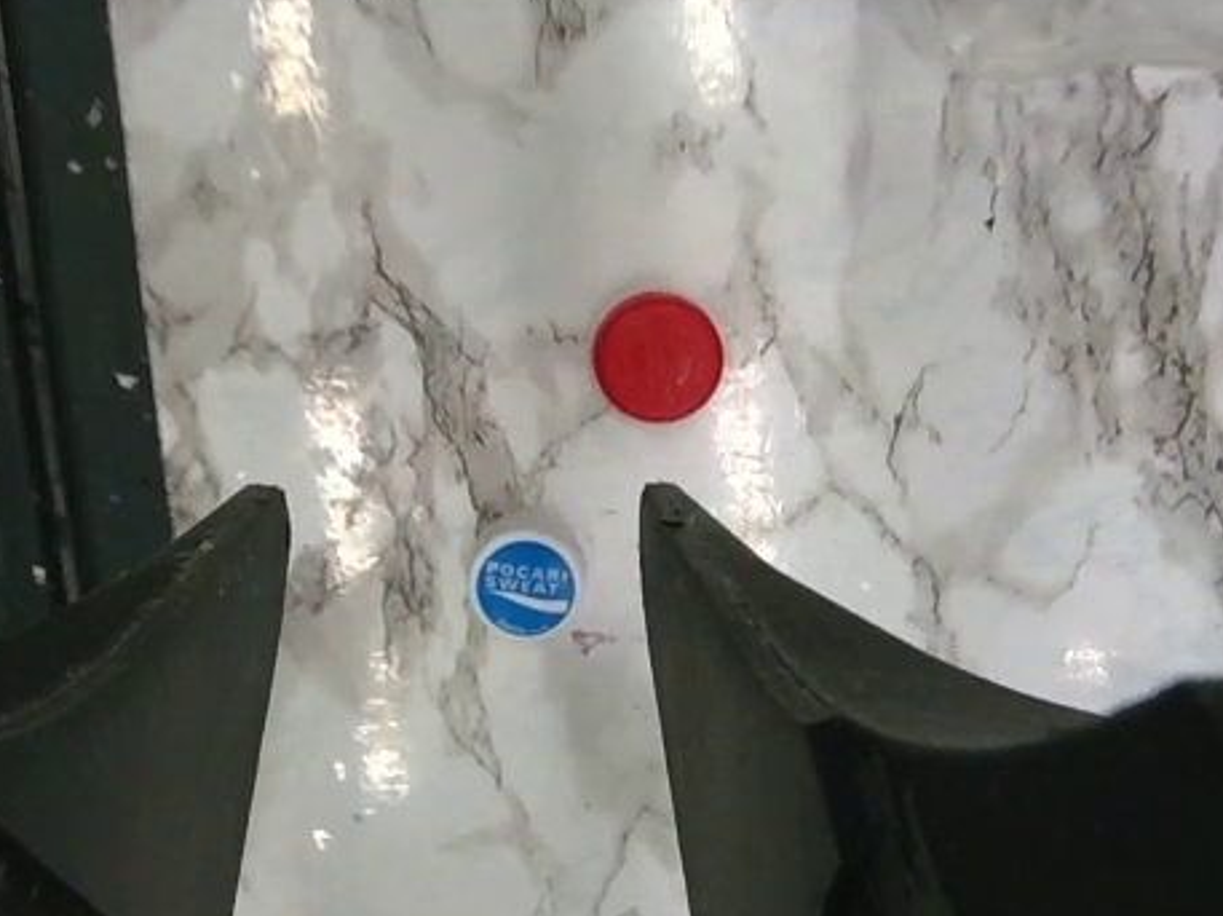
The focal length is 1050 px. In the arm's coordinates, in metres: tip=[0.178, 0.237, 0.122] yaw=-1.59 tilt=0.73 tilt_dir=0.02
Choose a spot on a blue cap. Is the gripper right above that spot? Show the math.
Blue cap: pixel (525, 585)
Spot straight below the gripper: (493, 383)
Offset right in the picture ≈ 0.008 m
Offset up in the picture ≈ -0.049 m
Picture right, in the arm's axes = (cos(yaw), sin(yaw)) = (cos(-1.59), sin(-1.59)) = (-0.019, -1.000)
Picture up, in the arm's axes = (-sin(yaw), cos(yaw)) = (1.000, -0.019)
Move = offset right × picture right + offset up × picture up = 0.008 × (-0.019, -1.000) + (-0.049) × (1.000, -0.019) = (-0.049, -0.007) m
New position = tip + move = (0.178, 0.237) + (-0.049, -0.007) = (0.129, 0.230) m
Length of the move = √((-0.049)² + (-0.007)²) = 0.049 m
Lined up (within 0.02 m)? 0.049 ≥ 0.02, so no
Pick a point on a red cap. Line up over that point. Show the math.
Red cap: pixel (659, 357)
Spot straight below the gripper: (493, 383)
Offset right in the picture ≈ 0.041 m
Offset up in the picture ≈ 0.008 m
Picture right, in the arm's axes = (cos(yaw), sin(yaw)) = (cos(-1.59), sin(-1.59)) = (-0.019, -1.000)
Picture up, in the arm's axes = (-sin(yaw), cos(yaw)) = (1.000, -0.019)
Move = offset right × picture right + offset up × picture up = 0.041 × (-0.019, -1.000) + 0.008 × (1.000, -0.019) = (0.007, -0.041) m
New position = tip + move = (0.178, 0.237) + (0.007, -0.041) = (0.185, 0.196) m
Length of the move = √(0.007² + (-0.041)²) = 0.042 m
Lined up before moving (within 0.02 m)? 0.042 ≥ 0.02, so no
